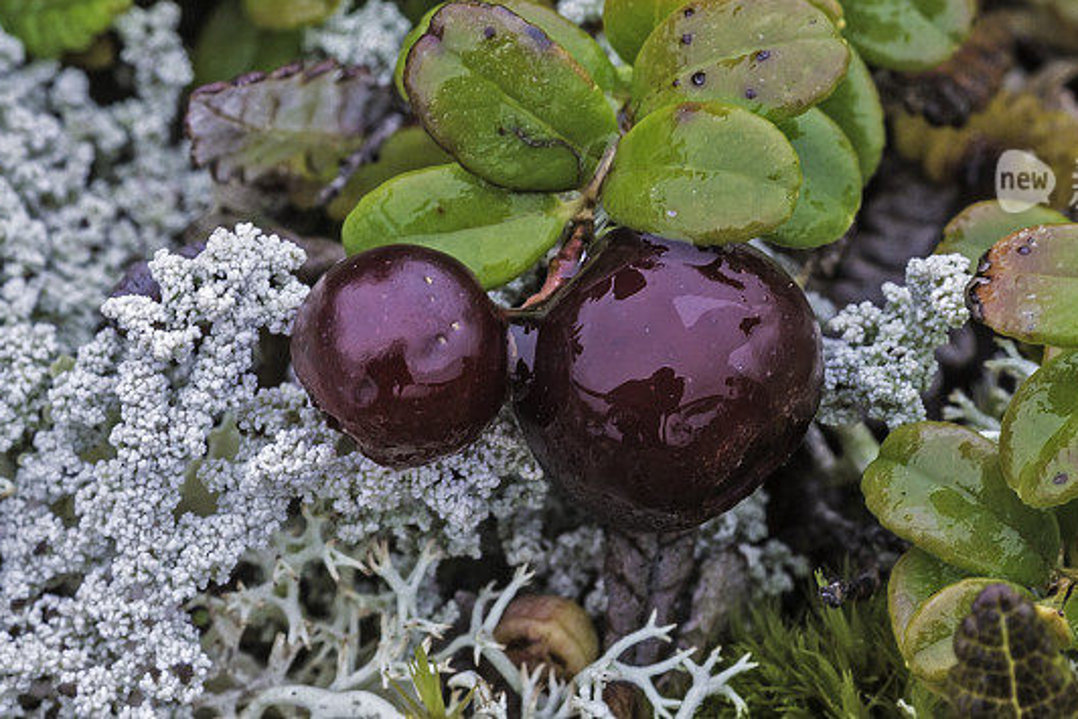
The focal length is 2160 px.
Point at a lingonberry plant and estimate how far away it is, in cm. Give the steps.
Position in the image: (631, 130)
Opposite edges: (355, 207), (874, 98)
Size in pixels = √((874 - 355)² + (207 - 98)²) = 530 px
Real size ≈ 1.8 cm
Depth = focal length · real size / size in pixels = 2160 · 1.8 / 530 = 7.3 cm
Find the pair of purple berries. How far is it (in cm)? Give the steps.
Position in the image: (576, 371)
Opposite edges: (292, 347), (819, 391)
Size in pixels = √((819 - 292)² + (391 - 347)²) = 529 px
Real size ≈ 1.7 cm
Depth = focal length · real size / size in pixels = 2160 · 1.7 / 529 = 6.9 cm
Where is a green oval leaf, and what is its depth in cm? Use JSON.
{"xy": [460, 221], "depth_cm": 7.3}
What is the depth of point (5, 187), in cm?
8.4
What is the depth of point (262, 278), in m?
0.08
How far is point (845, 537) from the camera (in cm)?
8.1
